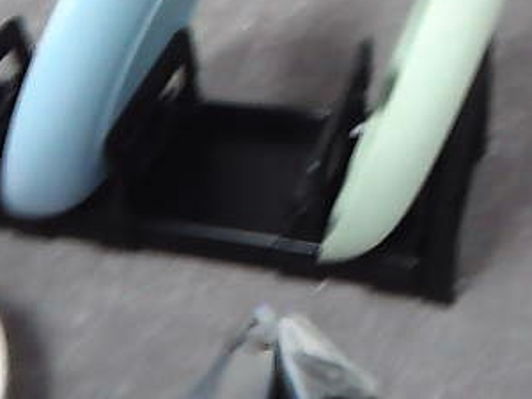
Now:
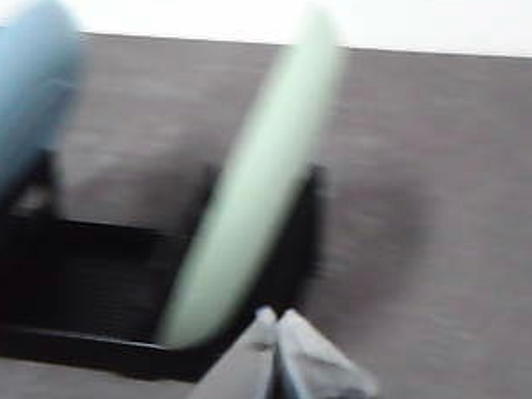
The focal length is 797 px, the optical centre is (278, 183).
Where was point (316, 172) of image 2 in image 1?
[488, 50]
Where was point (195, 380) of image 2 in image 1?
[356, 281]
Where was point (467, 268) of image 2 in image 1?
out of view
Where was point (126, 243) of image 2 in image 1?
[273, 125]
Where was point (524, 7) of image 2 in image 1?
out of view
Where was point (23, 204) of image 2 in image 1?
[162, 91]
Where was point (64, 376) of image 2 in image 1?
[221, 274]
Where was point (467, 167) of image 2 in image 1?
out of view
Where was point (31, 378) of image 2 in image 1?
[187, 276]
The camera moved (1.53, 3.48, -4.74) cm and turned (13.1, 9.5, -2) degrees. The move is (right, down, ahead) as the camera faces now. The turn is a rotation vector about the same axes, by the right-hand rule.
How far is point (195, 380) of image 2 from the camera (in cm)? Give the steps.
Same point in image 1: (356, 281)
Lens distortion: small
With the camera's turn undone = (356, 281) rotated by (-13.1, -9.5, 2) degrees = (217, 475)
Parallax in y = 475 - 380 = 95 px
Pixels from centre = 475 - 183 = 292 px
Depth = (focal length · move down - pixels from centre · move ahead) / parallax = (797 · 3.48 - 292 · (-4.74)) / 95 = (2773.56 - (-1384.08)) / 95 = 4157.64 / 95 = 43.8 cm
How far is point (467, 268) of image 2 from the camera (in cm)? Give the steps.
Same point in image 1: out of view, so can't triangulate
Estimated depth ≈ 51.2 cm
